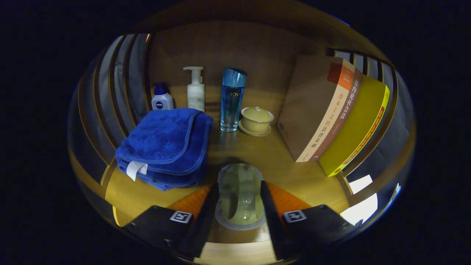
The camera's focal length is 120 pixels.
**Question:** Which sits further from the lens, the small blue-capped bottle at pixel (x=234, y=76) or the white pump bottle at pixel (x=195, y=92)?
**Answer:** The white pump bottle.

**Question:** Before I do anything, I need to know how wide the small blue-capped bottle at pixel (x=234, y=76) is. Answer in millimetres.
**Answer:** About 48 mm.

